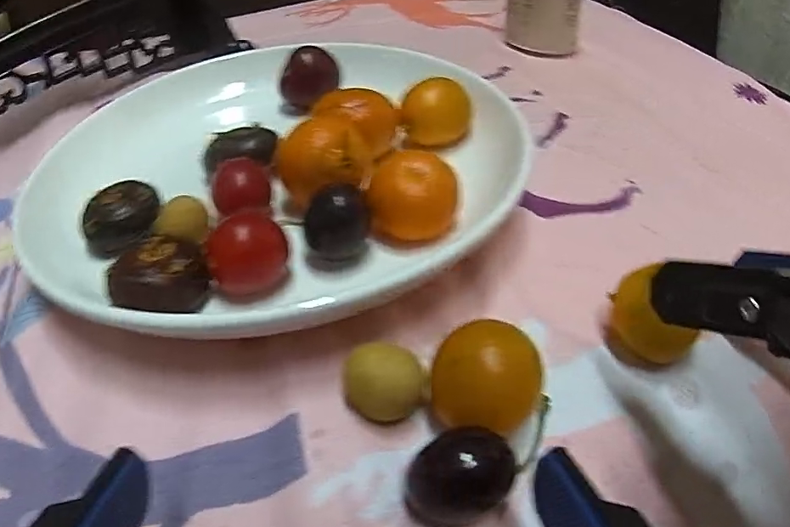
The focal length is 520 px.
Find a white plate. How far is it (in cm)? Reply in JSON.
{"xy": [59, 261], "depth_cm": 20.9}
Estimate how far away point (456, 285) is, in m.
0.204
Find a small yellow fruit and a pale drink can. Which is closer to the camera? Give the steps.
Small yellow fruit: at (384, 382), depth ~ 15.3 cm
Pale drink can: at (544, 2), depth ~ 34.1 cm
Comparison: 15.3 < 34.1
Closer to the camera: small yellow fruit
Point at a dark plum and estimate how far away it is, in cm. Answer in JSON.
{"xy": [460, 476], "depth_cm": 12.8}
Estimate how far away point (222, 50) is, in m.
0.393
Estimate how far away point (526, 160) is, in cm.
20.4
